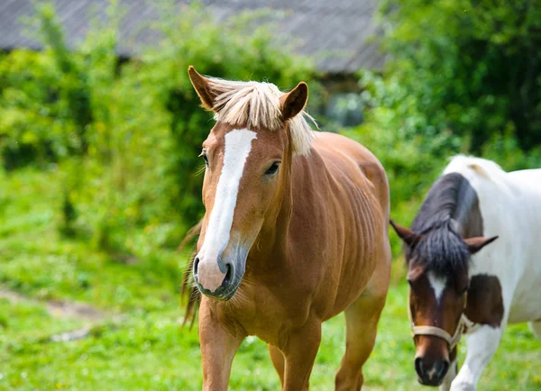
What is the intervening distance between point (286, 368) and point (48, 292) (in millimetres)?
9440

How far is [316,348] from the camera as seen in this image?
6.63 m

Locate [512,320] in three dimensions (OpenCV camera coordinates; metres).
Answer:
(1.82, 0.94, 10.13)

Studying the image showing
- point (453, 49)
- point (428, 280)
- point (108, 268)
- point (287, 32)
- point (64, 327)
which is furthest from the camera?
point (287, 32)

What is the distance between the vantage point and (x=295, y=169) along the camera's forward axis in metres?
6.62

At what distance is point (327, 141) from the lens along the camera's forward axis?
939cm

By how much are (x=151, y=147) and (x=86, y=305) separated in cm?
415

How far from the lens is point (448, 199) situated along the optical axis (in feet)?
29.8

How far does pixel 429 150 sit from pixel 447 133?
66 centimetres

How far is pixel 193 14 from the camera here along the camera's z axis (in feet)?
63.6

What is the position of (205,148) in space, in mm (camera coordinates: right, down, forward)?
(-281, -203, 5773)

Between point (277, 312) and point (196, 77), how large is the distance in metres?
1.17

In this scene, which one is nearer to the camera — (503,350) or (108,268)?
(503,350)

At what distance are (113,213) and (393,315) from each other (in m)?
4.18

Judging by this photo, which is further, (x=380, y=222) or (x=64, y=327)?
(x=64, y=327)

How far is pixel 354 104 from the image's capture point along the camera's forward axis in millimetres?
24234

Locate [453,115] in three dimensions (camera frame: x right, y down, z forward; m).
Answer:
(3.13, -1.36, 22.94)

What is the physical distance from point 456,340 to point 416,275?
1.71ft

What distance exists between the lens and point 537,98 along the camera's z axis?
76.7 feet

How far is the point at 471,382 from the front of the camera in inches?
321

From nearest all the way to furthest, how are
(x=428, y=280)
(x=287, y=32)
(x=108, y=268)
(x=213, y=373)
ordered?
(x=213, y=373) → (x=428, y=280) → (x=108, y=268) → (x=287, y=32)

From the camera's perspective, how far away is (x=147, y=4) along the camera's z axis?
32.1 m

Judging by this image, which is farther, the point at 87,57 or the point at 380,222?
the point at 87,57
